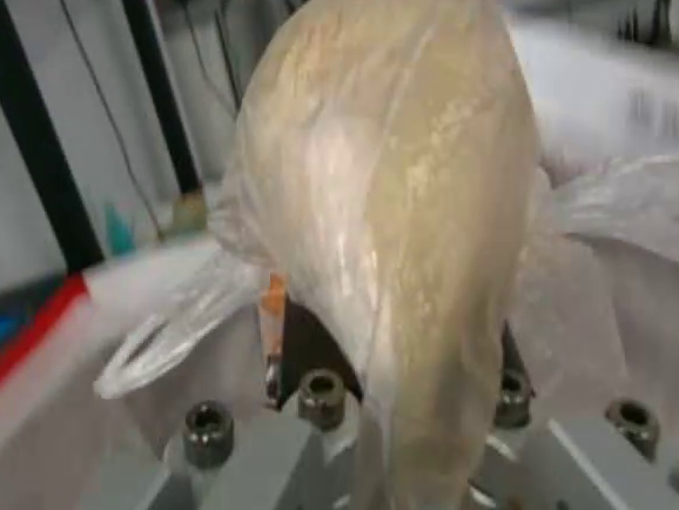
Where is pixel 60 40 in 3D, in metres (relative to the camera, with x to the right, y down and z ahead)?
(-0.509, -0.293, 1.032)

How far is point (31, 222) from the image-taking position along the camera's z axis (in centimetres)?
91.5

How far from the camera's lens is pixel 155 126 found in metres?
1.39

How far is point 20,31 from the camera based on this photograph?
92.1 cm

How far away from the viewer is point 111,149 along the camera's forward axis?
1.17 metres

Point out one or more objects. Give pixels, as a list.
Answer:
- knotted bag [397, 189]

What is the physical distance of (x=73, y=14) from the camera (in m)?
1.08

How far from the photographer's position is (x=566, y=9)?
2.88 m

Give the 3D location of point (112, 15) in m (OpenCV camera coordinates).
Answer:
(-0.493, -0.389, 1.232)

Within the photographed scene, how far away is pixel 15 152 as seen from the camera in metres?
0.89

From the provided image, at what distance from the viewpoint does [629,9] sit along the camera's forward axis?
2.81 metres
